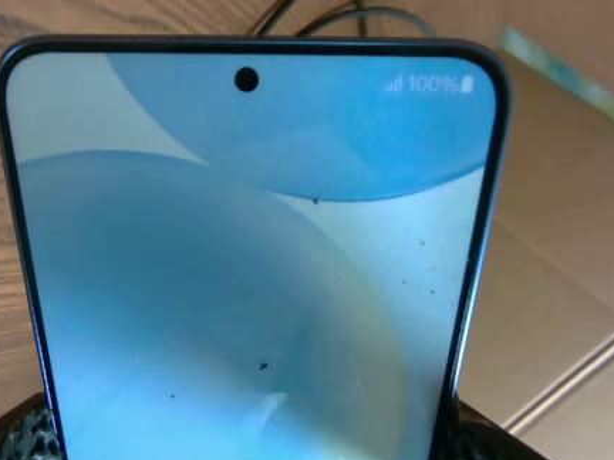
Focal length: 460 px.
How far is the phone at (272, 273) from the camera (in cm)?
7.3
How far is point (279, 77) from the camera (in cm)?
6.2
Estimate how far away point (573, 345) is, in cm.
72.4
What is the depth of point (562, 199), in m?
0.71
